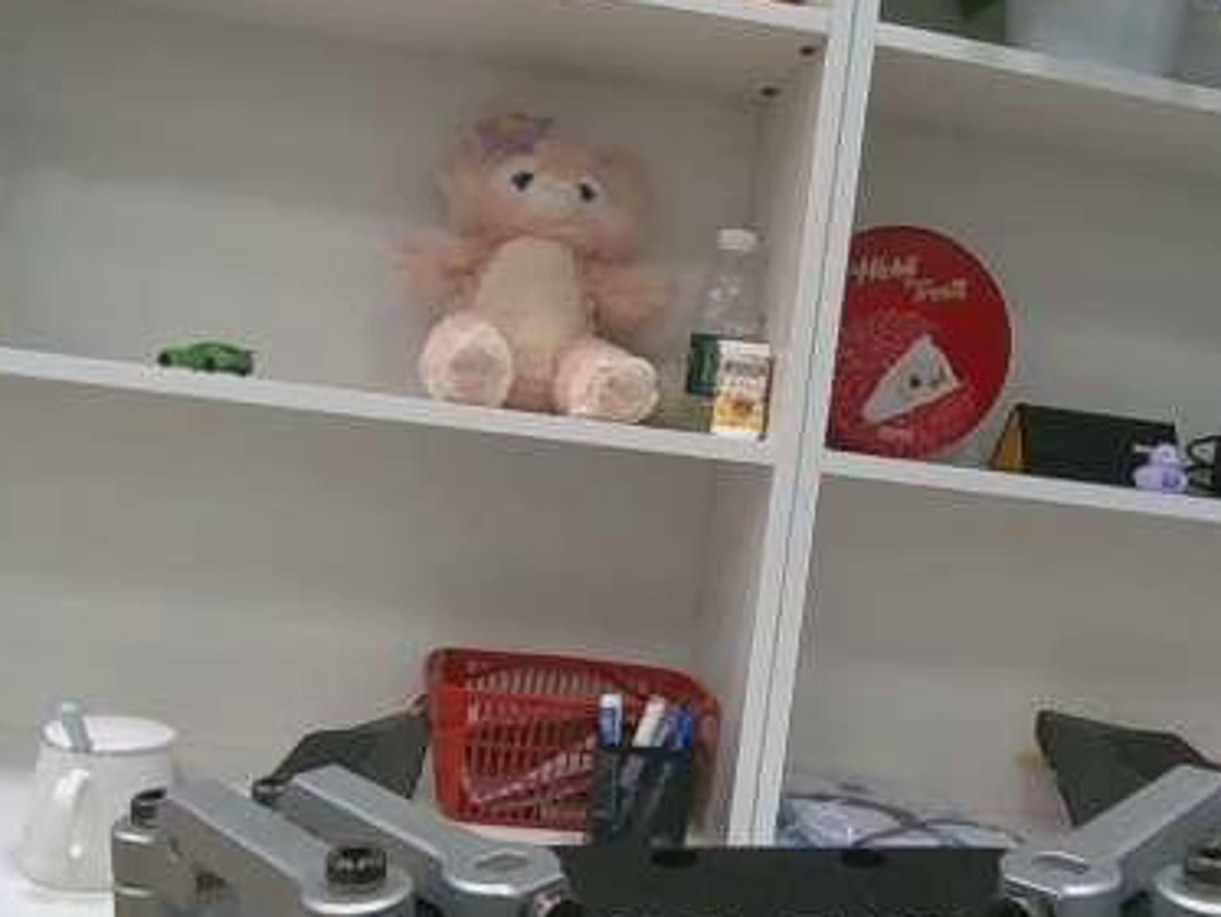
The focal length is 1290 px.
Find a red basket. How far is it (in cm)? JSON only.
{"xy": [512, 718], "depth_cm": 105.3}
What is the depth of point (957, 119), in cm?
121.6
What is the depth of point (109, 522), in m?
1.167
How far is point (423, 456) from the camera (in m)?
1.212
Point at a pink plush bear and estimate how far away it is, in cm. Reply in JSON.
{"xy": [535, 270], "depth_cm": 110.7}
